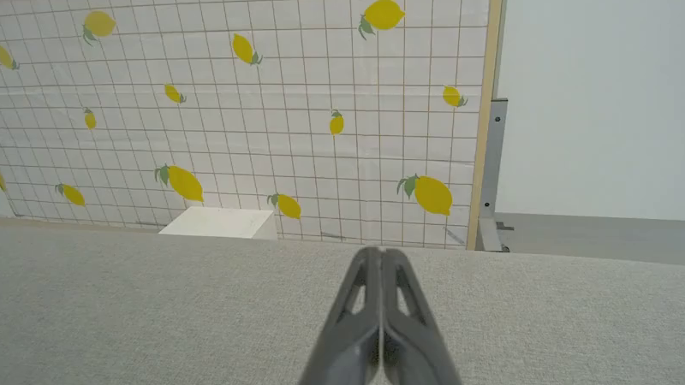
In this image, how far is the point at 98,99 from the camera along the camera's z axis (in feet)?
3.29

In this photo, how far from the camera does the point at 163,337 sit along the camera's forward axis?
0.32 meters

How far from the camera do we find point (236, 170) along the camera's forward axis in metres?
1.00

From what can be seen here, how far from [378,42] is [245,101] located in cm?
30.9

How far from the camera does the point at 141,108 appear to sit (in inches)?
38.85

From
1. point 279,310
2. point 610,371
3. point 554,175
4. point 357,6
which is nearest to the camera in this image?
point 610,371

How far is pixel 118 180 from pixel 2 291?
758 millimetres

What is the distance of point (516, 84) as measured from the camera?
942 millimetres

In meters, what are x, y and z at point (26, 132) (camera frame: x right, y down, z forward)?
(-0.793, -0.151, 1.092)

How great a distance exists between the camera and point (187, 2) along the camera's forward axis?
2.836 ft

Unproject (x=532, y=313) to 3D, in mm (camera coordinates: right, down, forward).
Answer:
(149, 95, 314)

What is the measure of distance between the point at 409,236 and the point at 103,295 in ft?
2.27

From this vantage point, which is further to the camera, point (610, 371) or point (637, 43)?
point (637, 43)

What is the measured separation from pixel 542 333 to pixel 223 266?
0.939ft

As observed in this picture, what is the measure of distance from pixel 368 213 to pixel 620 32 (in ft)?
2.14

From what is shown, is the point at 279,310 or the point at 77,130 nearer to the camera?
the point at 279,310

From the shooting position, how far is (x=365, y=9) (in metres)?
0.80

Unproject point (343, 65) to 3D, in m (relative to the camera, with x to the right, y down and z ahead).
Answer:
(0.005, -0.249, 0.844)

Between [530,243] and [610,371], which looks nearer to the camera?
[610,371]

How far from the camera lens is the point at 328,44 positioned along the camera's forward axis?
836mm

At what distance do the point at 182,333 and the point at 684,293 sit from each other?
0.41 metres

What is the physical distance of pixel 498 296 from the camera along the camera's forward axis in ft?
1.10

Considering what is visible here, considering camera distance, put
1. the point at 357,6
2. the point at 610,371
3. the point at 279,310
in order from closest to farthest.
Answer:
the point at 610,371, the point at 279,310, the point at 357,6
